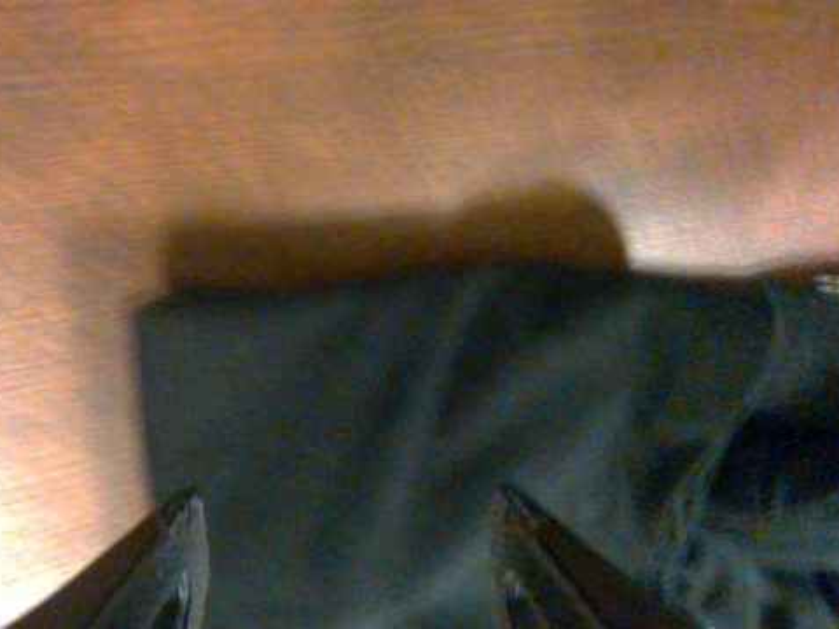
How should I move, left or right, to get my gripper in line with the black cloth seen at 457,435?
Right.
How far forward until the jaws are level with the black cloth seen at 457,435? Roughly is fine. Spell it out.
Eight centimetres.
